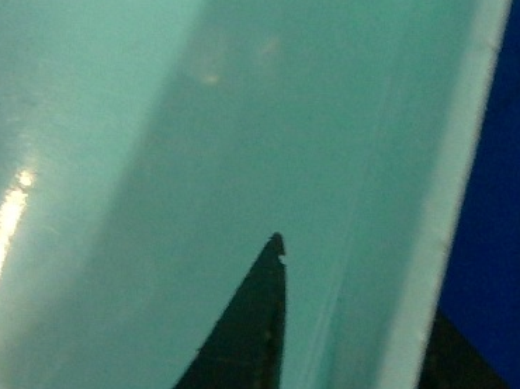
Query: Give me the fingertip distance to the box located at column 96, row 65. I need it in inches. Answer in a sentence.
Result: The fingertips are 4.3in from the box located at column 96, row 65.
